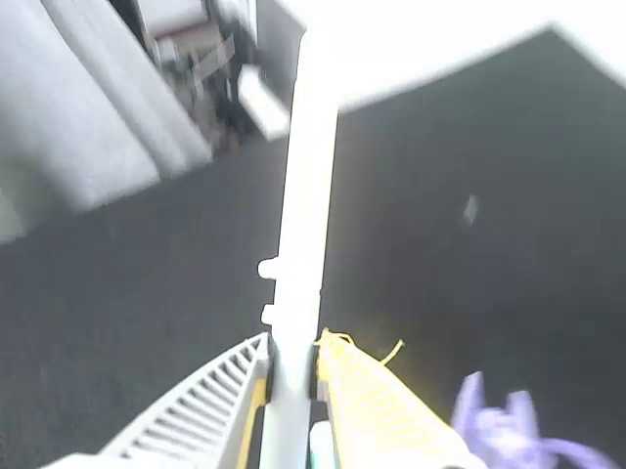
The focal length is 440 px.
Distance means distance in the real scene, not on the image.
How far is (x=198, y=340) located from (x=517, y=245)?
0.945 feet

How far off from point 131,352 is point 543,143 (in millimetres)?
438

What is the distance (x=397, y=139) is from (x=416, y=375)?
9.31 inches

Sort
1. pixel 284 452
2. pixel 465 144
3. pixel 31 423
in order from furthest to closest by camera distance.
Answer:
pixel 465 144 → pixel 31 423 → pixel 284 452

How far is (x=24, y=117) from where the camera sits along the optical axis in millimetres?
505

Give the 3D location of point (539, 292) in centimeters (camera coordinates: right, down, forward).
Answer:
(20.0, 5.2, 37.7)

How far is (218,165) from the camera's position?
44.2cm

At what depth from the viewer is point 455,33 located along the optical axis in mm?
813

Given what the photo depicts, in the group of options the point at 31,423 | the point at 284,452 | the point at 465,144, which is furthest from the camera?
the point at 465,144

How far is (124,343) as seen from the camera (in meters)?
0.352

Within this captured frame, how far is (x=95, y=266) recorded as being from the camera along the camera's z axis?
1.262 feet

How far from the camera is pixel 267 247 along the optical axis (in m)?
0.394

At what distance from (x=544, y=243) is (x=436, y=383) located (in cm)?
16.6

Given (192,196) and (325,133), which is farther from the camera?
(192,196)

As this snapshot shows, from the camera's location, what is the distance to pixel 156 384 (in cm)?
33.8

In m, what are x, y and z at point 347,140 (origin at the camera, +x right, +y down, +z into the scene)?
(0.047, -0.093, 0.458)

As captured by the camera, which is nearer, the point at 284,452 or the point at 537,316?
the point at 284,452

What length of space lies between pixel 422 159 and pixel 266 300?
211 mm

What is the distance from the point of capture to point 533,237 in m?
0.403

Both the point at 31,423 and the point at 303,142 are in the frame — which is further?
the point at 31,423

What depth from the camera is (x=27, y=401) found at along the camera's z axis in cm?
33.3

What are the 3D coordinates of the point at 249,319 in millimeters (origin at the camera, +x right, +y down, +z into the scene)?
(-42, 72, 362)

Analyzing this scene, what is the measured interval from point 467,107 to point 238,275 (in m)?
0.307
